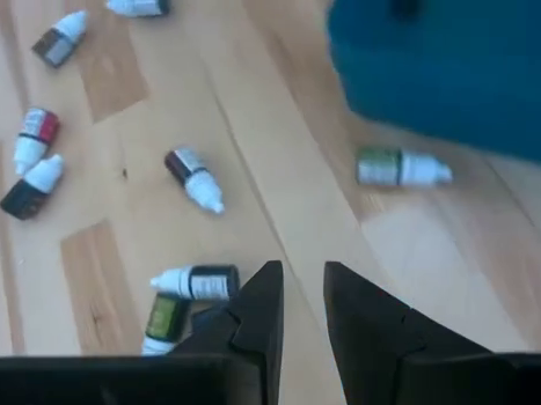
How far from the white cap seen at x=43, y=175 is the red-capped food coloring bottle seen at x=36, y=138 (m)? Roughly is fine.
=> Roughly 0.03 m
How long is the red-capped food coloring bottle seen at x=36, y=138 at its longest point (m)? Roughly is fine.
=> Roughly 0.05 m
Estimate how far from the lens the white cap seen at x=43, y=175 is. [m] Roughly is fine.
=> Roughly 0.24 m
